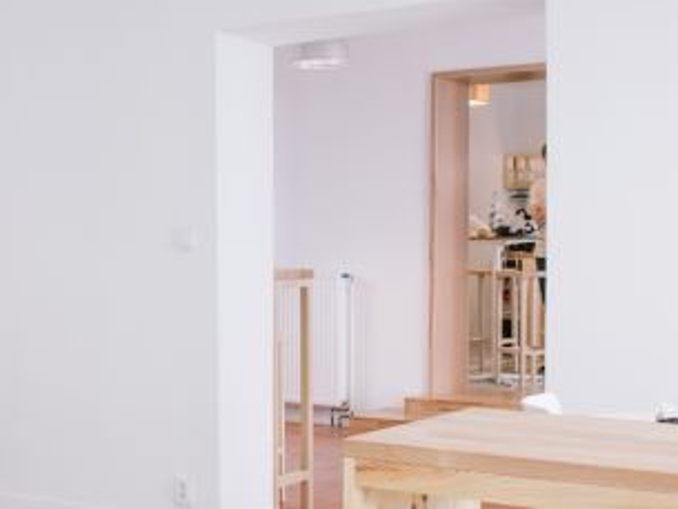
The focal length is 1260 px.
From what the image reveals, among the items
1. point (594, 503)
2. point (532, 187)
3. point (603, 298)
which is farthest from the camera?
point (532, 187)

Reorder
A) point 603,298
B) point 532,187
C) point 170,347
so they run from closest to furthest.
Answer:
point 603,298 < point 170,347 < point 532,187

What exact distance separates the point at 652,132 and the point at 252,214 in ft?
5.86

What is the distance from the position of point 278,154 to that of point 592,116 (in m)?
4.82

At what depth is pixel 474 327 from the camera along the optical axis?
9973 mm

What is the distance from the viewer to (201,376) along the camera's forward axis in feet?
17.2

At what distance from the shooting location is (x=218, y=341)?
17.1 feet

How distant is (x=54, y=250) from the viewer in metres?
5.61

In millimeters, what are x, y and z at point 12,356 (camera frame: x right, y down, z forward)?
(-1523, 479, 5727)

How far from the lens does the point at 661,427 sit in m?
2.07

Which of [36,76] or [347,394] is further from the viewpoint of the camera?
[347,394]

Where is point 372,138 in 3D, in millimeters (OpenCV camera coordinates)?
(211, -770, 8527)

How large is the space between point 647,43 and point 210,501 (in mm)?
2465

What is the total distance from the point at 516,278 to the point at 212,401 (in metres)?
4.46

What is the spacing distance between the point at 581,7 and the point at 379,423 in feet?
12.9

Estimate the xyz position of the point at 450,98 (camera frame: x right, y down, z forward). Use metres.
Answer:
(0.70, -1.01, 8.39)

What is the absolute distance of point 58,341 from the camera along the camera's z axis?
559 centimetres

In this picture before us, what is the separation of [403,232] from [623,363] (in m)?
4.06

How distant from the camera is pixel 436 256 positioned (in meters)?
8.30

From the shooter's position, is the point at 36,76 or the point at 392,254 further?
the point at 392,254

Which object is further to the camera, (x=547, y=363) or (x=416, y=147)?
(x=416, y=147)

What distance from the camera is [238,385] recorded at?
5.34 meters

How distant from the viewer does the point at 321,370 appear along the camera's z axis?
28.1ft
